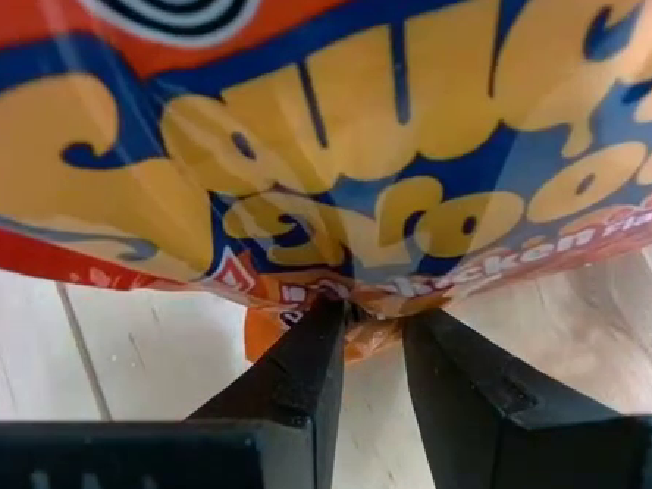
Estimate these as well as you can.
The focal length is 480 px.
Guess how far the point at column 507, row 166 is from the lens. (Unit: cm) 6.6 centimeters
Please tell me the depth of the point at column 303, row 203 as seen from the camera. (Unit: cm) 7.1 centimeters
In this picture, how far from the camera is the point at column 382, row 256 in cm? 8.0 centimeters
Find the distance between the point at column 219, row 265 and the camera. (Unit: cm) 7.9 centimeters
